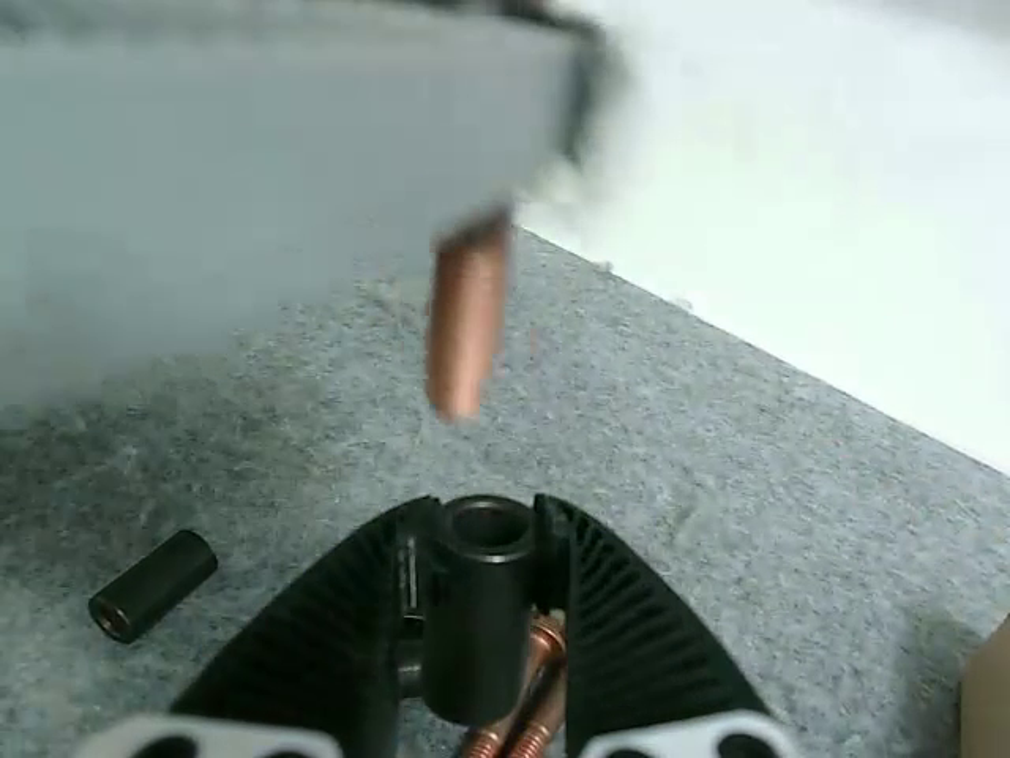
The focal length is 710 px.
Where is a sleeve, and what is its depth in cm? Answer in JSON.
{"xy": [477, 592], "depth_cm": 11.4}
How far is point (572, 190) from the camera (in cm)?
50.7
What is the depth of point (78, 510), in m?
0.25
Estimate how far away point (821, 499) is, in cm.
35.3
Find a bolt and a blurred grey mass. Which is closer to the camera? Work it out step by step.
Bolt: at (469, 324), depth ≈ 9.6 cm
Blurred grey mass: at (286, 142), depth ≈ 4.6 cm
Depths: 4.6 < 9.6
Closer to the camera: blurred grey mass
